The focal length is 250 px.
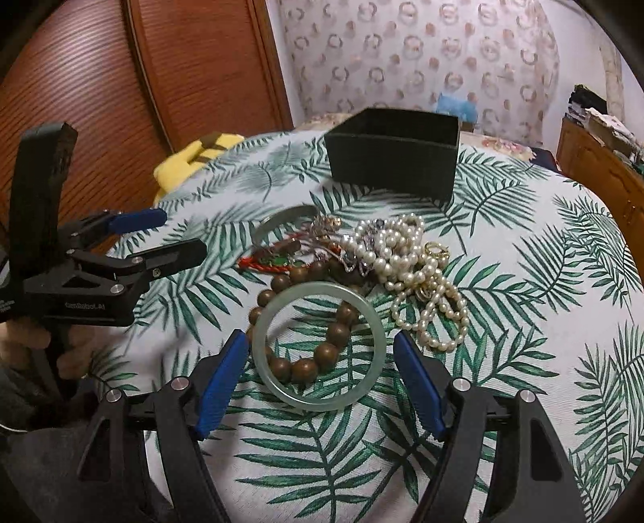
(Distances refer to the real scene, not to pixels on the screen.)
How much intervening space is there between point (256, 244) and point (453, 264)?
15.7 cm

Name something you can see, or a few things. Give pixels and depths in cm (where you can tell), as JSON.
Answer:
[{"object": "white pearl strand", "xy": [407, 262]}, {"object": "pale green jade bangle", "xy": [318, 346]}, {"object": "silver metal bangle", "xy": [282, 219]}, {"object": "red braided cord", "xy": [266, 264]}, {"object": "open black square box", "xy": [395, 161], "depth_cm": 20.4}]

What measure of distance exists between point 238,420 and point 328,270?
0.112 meters

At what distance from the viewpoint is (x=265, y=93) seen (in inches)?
42.13

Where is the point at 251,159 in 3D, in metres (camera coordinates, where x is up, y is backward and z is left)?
(0.179, -0.359, 0.112)

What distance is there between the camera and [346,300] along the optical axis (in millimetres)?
141

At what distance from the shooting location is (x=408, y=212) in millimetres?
206

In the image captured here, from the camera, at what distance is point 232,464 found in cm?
9.7

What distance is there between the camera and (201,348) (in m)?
0.150

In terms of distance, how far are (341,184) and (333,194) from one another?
22mm

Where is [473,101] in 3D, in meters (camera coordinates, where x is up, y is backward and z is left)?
(1.327, -1.314, -1.188)

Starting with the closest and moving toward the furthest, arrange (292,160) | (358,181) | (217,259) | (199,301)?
(199,301), (217,259), (358,181), (292,160)

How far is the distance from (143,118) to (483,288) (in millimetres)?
1061

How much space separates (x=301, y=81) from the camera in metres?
1.785

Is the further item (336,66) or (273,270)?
(336,66)

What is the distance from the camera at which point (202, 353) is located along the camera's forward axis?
148mm

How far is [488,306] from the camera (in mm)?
134

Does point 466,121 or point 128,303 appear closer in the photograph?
point 128,303
